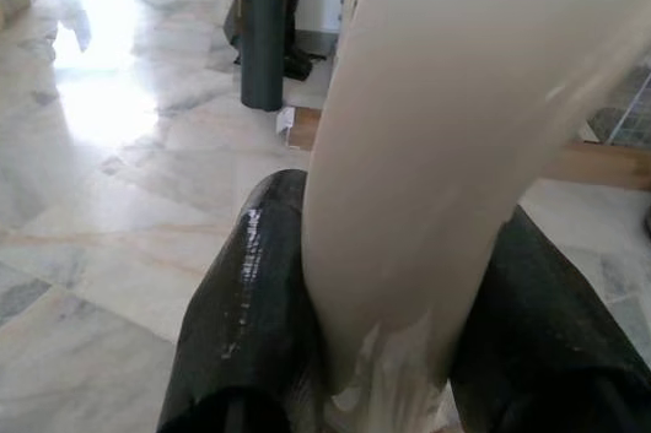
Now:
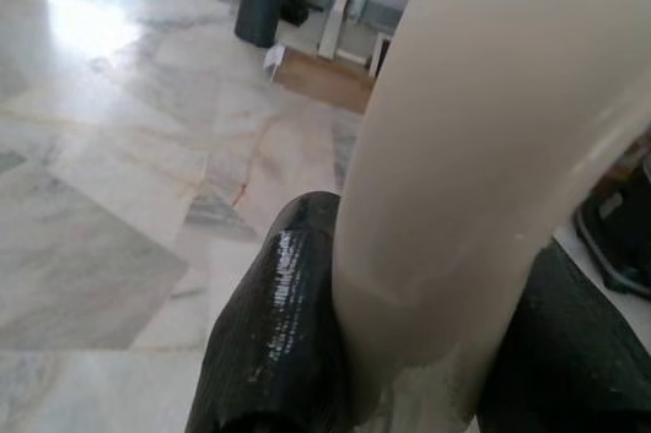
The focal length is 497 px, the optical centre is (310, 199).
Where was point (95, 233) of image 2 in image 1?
[129, 355]
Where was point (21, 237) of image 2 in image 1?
[54, 374]
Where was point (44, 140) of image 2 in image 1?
[66, 260]
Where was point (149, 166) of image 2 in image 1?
[175, 266]
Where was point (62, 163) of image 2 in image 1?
[86, 282]
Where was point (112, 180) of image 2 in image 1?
[140, 291]
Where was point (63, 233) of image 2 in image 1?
[96, 361]
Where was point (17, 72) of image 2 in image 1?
[33, 193]
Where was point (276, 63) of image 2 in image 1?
[289, 125]
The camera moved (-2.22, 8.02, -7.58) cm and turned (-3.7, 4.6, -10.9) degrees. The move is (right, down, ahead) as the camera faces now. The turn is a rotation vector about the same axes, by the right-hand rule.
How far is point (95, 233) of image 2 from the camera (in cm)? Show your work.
In image 1: (129, 355)
Lens distortion: small
Without the rotation = (129, 355) rotated by (3.7, -4.6, 10.9) degrees = (62, 284)
Shift in y = 284 − 233 = 51 px
Pixels from centre = 284 − 199 = 85 px
Depth = (focal length × move down − pixels from centre × move ahead) ÷ shift = (497 × 8.02 − 85 × (-7.58)) ÷ 51 = (3985.94 − (-644.3)) ÷ 51 = 4630.24 ÷ 51 = 90.8 cm
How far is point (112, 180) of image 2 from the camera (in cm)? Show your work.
In image 1: (140, 291)
Lens distortion: small
Without the rotation = (140, 291) rotated by (3.7, -4.6, 10.9) degrees = (84, 222)
Shift in y = 222 − 180 = 42 px
Pixels from centre = 222 − 199 = 23 px
Depth = (focal length × move down − pixels from centre × move ahead) ÷ shift = (497 × 8.02 − 23 × (-7.58)) ÷ 42 = (3985.94 − (-174.34)) ÷ 42 = 4160.28 ÷ 42 = 99.1 cm
